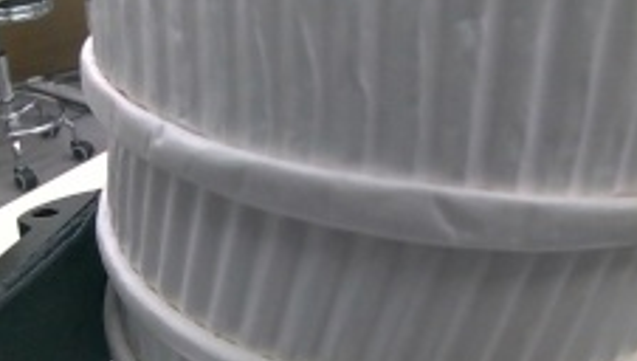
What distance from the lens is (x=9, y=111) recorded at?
1791mm

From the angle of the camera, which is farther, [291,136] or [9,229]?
[9,229]

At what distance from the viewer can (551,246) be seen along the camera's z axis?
0.138 feet

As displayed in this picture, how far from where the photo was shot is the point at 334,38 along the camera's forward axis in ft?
0.13

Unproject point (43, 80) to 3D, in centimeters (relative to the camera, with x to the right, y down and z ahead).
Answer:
(-101.9, -36.9, 228.8)

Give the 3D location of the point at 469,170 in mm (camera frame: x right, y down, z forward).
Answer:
(10, -1, 41)

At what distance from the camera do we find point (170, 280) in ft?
0.17

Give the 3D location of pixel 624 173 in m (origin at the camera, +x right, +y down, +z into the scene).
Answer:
(0.021, 0.000, 0.043)

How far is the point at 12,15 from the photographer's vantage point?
5.056ft

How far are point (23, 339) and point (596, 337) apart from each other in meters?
0.06

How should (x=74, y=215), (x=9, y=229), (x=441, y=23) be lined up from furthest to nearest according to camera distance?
(x=9, y=229) > (x=74, y=215) > (x=441, y=23)

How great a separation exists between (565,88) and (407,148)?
0.01m

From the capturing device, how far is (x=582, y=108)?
40mm

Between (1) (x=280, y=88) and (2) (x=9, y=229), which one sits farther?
(2) (x=9, y=229)

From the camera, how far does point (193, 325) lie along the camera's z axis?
5.2cm

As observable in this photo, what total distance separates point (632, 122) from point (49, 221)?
6.9 centimetres

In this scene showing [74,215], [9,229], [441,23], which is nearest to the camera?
[441,23]

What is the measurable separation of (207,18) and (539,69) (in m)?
0.02

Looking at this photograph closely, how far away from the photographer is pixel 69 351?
0.07 meters

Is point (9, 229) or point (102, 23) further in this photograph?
point (9, 229)

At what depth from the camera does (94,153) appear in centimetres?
190.9

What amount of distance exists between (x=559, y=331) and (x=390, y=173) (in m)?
0.02
